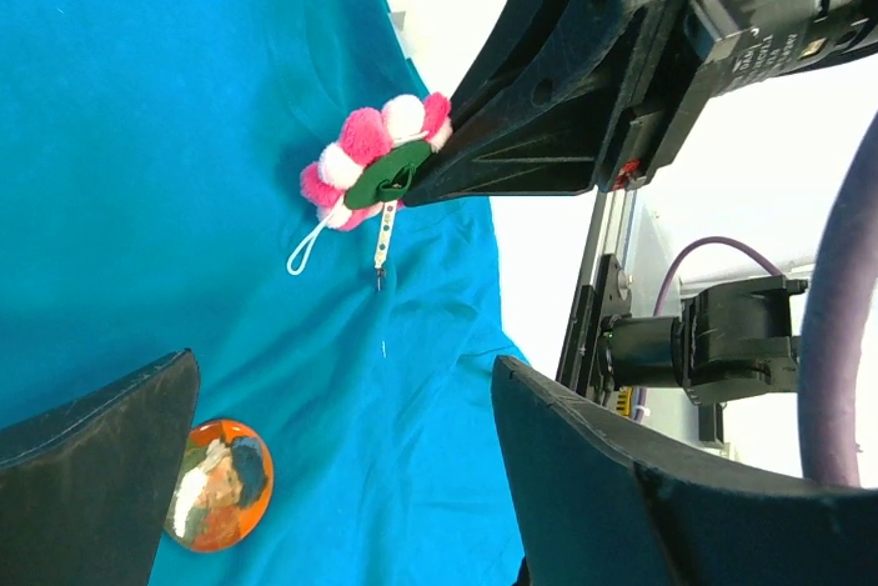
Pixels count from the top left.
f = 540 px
Prompt: To centre the small round orange badge at (222,490) in the photo, should the camera be panned left or right?
Response: Left.

Prompt: Suppose you trimmed away the right half of the picture. Would most of the small round orange badge at (222,490) remain?
Response: Yes.

